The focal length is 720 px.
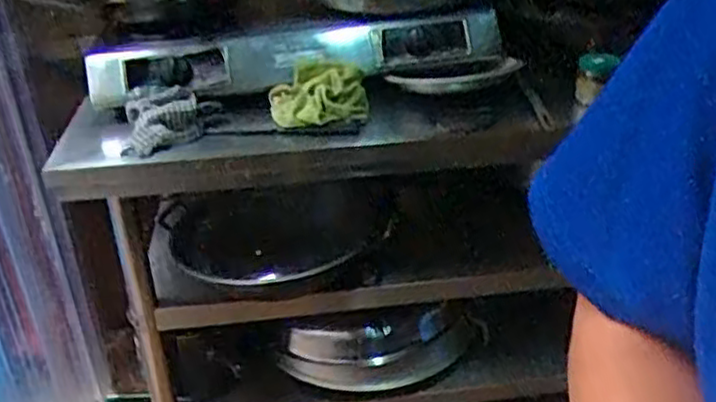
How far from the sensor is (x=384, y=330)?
134.4cm

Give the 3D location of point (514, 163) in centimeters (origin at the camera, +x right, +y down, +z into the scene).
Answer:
(25.9, -6.2, 119.7)

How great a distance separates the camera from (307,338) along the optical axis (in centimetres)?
135.2

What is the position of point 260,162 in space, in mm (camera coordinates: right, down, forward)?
(-143, -56, 1062)

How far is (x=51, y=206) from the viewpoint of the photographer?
125.5 cm

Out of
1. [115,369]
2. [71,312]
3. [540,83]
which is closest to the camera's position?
[540,83]

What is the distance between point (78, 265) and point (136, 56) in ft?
1.963

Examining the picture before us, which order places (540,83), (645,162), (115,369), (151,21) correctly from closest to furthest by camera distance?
(645,162)
(151,21)
(540,83)
(115,369)

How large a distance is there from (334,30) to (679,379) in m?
0.896

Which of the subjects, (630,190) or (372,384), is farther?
(372,384)

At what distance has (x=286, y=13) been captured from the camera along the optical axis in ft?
3.690

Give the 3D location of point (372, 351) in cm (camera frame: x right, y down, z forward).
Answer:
(2.7, 28.2, 135.8)

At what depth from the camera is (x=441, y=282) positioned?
132.8cm

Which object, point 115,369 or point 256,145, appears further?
point 115,369

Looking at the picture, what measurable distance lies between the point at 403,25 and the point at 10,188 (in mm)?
644

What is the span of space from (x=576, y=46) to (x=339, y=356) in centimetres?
69.6

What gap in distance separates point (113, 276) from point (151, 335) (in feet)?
1.314

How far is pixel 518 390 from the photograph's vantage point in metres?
1.508

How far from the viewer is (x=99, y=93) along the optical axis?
104.7 centimetres

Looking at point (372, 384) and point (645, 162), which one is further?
point (372, 384)

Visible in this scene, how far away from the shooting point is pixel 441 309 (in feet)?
4.468

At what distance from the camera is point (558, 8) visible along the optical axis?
1167 mm
